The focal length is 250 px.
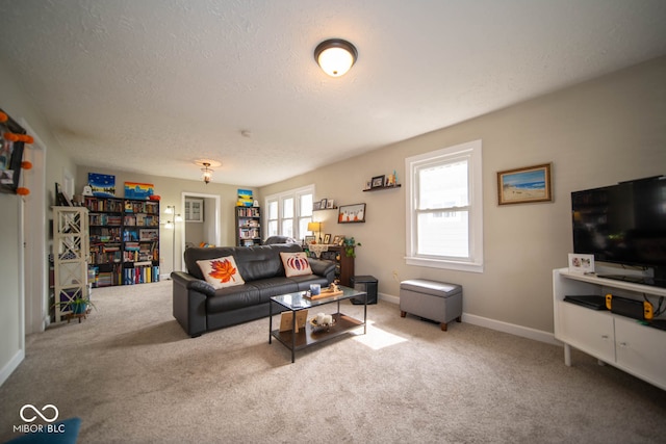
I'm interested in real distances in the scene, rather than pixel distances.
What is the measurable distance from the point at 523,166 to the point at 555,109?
584mm

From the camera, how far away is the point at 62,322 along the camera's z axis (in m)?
3.08

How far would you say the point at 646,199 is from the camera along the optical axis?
175cm

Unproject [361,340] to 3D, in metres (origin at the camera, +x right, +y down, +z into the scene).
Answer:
(0.30, 1.23, 2.55)

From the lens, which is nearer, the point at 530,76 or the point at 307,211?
the point at 530,76

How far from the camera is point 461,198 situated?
126 inches

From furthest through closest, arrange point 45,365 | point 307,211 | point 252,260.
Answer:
1. point 307,211
2. point 252,260
3. point 45,365

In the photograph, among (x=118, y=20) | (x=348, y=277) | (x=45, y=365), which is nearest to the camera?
(x=118, y=20)

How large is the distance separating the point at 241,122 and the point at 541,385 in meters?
3.87

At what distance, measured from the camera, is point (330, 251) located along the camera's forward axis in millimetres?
4691

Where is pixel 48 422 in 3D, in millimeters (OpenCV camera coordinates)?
(-1699, 1199, 1474)

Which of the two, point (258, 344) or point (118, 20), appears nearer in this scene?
point (118, 20)

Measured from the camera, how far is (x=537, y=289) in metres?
2.54

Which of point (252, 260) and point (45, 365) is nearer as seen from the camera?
point (45, 365)

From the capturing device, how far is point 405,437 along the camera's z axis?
137cm

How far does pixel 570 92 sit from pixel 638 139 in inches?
27.3

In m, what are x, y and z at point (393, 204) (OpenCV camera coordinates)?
(0.96, -0.28, 3.90)

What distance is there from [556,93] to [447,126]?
1.07 meters

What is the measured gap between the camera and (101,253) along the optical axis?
5188 mm

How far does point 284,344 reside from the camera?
223 centimetres

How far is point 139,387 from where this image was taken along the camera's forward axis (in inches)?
71.1

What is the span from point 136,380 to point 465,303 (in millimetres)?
3362

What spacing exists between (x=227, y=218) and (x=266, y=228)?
116cm
